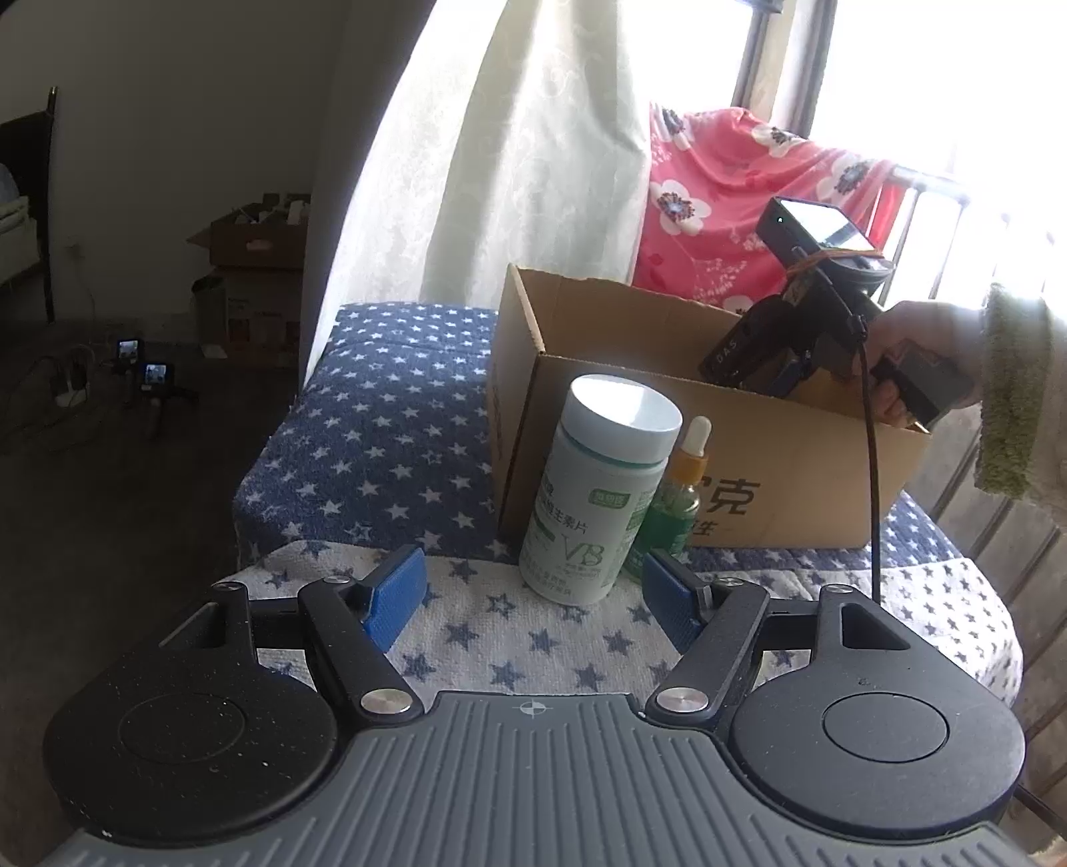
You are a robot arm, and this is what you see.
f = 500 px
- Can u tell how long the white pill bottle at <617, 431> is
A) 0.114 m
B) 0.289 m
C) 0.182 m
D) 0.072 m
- A) 0.114 m
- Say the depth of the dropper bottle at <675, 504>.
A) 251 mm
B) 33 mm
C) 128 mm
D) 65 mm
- A) 251 mm
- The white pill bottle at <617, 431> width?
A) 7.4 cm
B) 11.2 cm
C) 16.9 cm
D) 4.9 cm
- D) 4.9 cm
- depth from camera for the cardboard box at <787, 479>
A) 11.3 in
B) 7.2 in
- A) 11.3 in
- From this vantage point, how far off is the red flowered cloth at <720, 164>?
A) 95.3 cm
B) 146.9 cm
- B) 146.9 cm
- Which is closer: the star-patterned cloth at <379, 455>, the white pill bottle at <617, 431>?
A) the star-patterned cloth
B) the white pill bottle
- B) the white pill bottle
